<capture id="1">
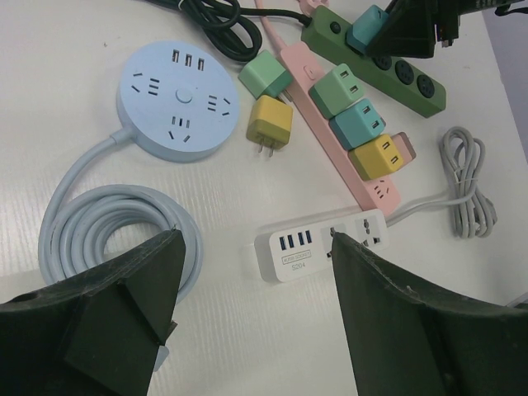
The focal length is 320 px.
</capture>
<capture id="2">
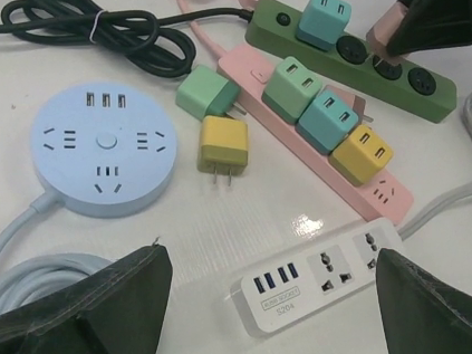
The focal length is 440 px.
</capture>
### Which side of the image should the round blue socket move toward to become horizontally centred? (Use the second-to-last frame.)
right

